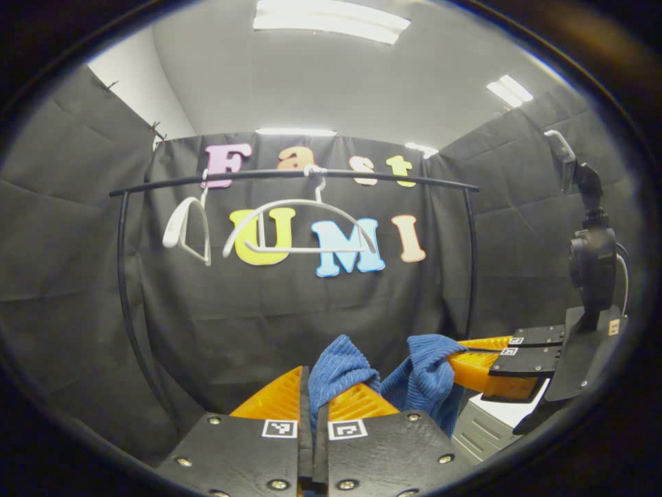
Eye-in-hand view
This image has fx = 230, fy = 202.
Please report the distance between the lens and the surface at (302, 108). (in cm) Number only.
211.0
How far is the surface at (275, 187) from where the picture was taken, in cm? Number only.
107.2
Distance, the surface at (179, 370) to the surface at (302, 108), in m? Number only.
2.932
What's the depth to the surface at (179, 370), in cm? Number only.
67.7
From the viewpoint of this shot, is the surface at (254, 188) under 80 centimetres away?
nope
